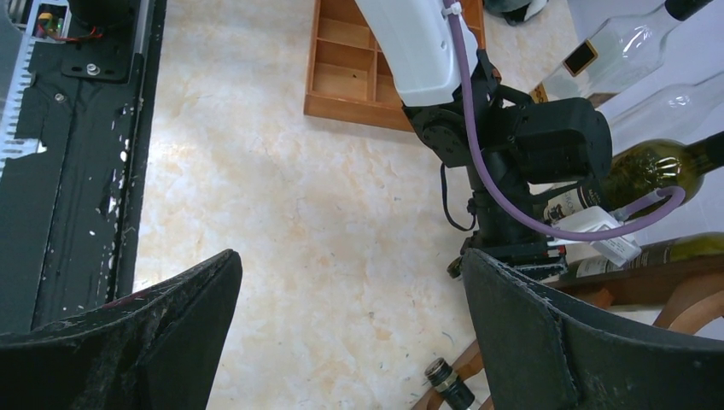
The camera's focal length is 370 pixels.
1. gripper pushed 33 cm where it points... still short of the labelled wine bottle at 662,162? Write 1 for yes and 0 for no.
0
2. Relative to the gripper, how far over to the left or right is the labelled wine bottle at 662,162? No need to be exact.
29 cm right
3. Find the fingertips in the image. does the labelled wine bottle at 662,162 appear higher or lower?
higher
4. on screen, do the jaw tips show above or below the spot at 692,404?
above
